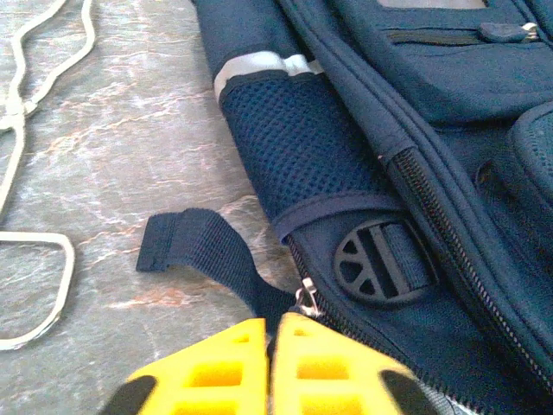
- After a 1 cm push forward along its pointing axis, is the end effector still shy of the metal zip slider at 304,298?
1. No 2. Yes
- 2.
